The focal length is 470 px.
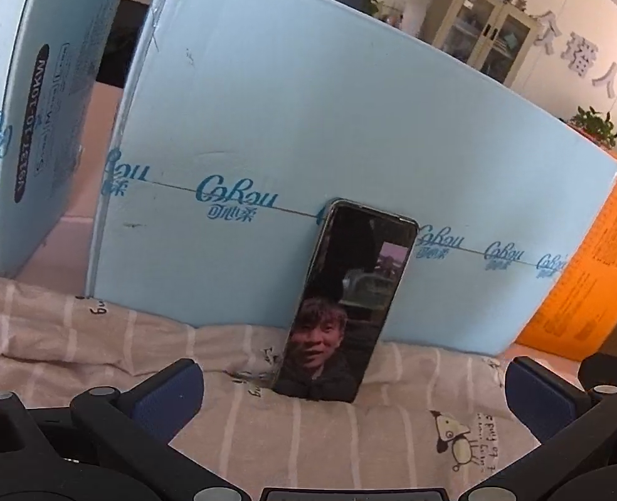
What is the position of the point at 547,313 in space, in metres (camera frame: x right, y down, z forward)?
(0.323, 0.087, 0.576)

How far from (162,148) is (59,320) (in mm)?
136

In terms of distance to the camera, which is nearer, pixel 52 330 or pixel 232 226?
pixel 52 330

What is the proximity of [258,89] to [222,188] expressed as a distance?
0.068 metres

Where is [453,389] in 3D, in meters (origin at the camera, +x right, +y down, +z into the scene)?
(0.140, 0.137, 0.430)

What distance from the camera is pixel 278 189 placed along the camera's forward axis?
0.312m

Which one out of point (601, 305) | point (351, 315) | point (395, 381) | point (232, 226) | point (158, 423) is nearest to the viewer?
point (158, 423)

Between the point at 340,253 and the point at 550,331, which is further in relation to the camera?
the point at 550,331

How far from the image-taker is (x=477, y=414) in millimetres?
383

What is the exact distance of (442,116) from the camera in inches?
12.58

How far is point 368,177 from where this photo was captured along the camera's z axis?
0.328 metres

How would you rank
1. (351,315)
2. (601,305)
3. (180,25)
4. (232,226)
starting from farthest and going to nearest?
(601,305)
(351,315)
(232,226)
(180,25)

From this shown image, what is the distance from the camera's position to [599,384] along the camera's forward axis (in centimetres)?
15.7

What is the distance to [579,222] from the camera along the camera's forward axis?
1.453 ft

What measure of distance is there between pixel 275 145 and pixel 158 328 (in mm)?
156

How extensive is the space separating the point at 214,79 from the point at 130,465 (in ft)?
0.767

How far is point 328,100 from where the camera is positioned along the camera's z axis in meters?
0.288

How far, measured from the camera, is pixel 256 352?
35.7 cm

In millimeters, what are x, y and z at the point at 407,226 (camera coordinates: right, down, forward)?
(74, -18, 345)

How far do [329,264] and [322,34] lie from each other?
15.8 centimetres

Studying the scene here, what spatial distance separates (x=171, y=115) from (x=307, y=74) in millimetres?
86

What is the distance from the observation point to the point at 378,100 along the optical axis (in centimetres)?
29.8

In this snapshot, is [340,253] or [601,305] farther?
[601,305]
